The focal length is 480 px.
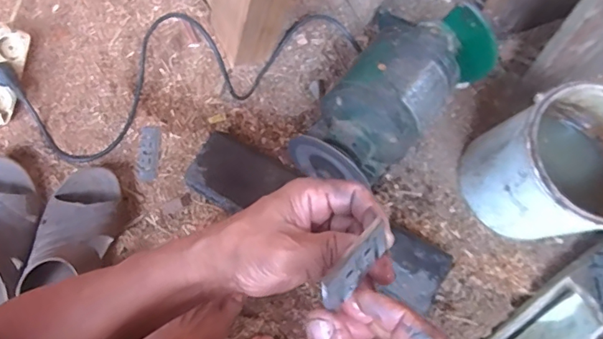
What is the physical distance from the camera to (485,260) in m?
0.75

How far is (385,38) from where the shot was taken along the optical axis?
637 millimetres

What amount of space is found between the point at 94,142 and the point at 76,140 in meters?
0.03

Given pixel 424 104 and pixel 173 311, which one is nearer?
pixel 173 311

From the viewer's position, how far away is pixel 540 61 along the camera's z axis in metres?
0.76

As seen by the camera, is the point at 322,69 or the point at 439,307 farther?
the point at 322,69

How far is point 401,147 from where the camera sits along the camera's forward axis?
2.005 feet

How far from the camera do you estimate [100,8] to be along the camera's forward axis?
0.78m

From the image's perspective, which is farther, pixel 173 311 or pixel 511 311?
pixel 511 311

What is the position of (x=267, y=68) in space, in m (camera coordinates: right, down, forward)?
(-0.058, -0.169, 0.788)

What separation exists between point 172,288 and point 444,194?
514 millimetres

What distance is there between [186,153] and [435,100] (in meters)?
0.36

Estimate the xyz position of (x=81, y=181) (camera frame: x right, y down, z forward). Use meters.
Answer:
(-0.329, 0.018, 0.679)

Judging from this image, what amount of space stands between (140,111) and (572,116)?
2.065 ft

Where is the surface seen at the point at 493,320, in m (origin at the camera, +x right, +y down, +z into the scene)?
(0.257, 0.205, 0.710)

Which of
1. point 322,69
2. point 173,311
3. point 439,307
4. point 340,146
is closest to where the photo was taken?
point 173,311

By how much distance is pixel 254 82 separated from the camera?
2.560ft

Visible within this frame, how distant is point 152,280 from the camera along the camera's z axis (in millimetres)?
367

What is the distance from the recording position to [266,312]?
2.220ft

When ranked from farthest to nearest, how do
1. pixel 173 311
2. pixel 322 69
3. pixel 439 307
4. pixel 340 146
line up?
pixel 322 69 → pixel 439 307 → pixel 340 146 → pixel 173 311

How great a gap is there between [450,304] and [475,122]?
0.29 metres

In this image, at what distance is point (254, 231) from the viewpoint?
13.55 inches

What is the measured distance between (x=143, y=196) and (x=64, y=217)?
0.382ft
